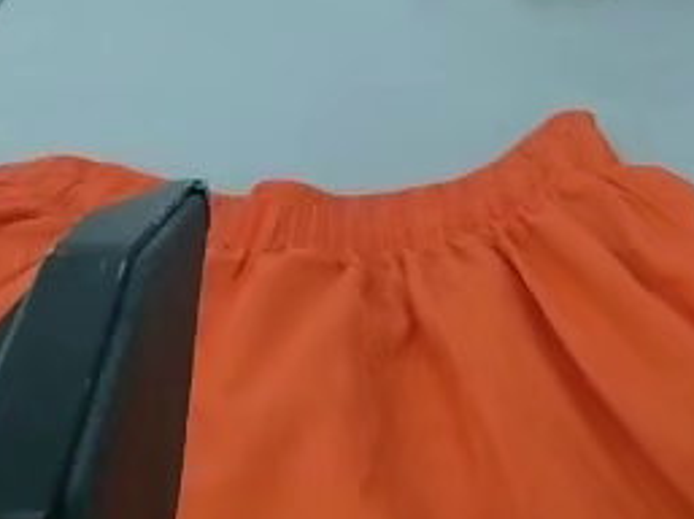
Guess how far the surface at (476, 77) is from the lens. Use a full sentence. The surface at (476, 77) lies at roughly 391 millimeters from the camera.
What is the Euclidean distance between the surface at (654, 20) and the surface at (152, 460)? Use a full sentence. The surface at (152, 460) lies at a distance from the surface at (654, 20) of about 355 millimeters.
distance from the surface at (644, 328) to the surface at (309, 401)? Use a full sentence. The vector from the surface at (644, 328) to the surface at (309, 401) has a length of 88 millimeters.
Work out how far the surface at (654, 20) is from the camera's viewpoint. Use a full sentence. The range from the camera to the surface at (654, 20) is 394 millimeters.
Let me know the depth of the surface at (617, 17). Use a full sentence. In camera coordinates, the surface at (617, 17) has a depth of 399 millimeters.
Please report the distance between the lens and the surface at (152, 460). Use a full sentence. The distance between the camera and the surface at (152, 460) comes out to 80 millimeters.
